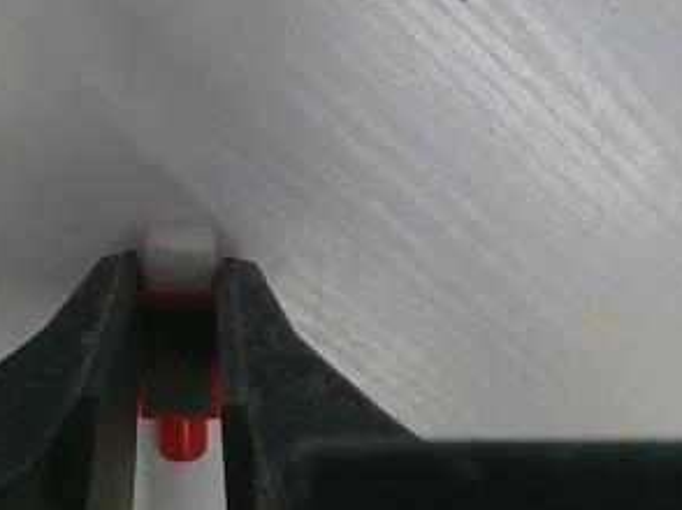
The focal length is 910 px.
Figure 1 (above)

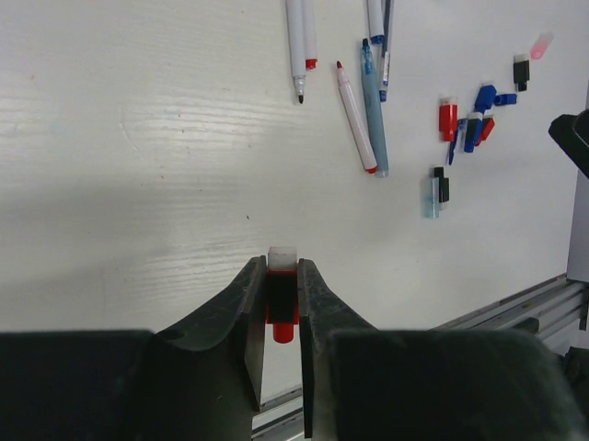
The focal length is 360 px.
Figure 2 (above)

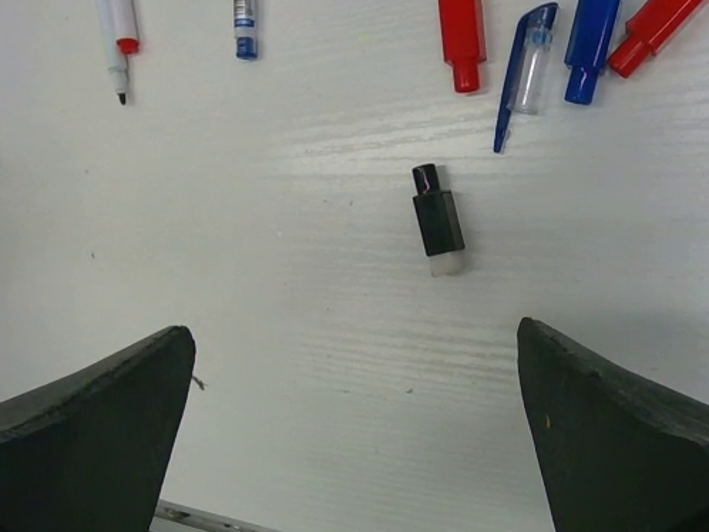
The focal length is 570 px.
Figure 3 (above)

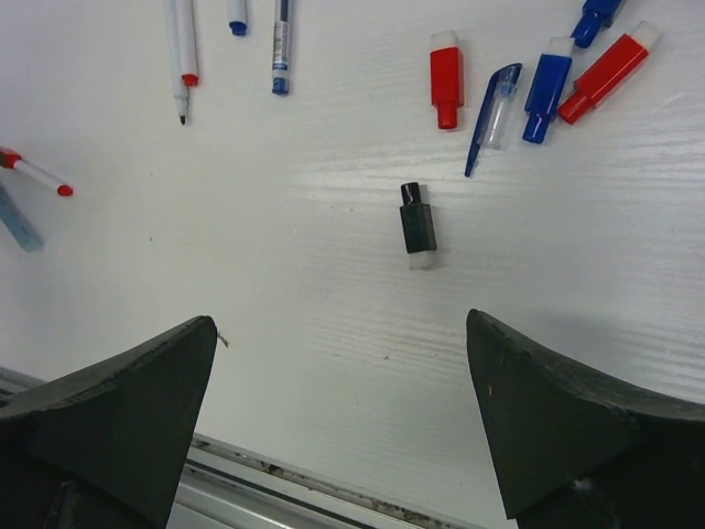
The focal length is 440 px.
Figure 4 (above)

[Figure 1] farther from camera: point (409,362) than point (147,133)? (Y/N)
Y
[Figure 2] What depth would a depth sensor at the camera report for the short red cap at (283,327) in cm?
It's about 14.5 centimetres away.
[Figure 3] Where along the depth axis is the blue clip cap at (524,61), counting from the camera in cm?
Looks like 18.8 centimetres.
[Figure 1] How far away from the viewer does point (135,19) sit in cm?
Close to 12.9 centimetres.
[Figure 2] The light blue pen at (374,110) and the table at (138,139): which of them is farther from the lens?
The light blue pen is the more distant one.
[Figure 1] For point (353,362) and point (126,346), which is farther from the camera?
The farther one is point (353,362).
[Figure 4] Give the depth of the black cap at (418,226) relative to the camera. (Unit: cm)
I'd estimate 20.3 centimetres.
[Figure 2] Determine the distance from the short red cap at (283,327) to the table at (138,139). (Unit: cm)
It's about 12.5 centimetres.
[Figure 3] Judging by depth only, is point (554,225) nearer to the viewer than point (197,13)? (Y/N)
Y
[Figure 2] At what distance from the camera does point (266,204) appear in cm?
It's roughly 24.0 centimetres from the lens.
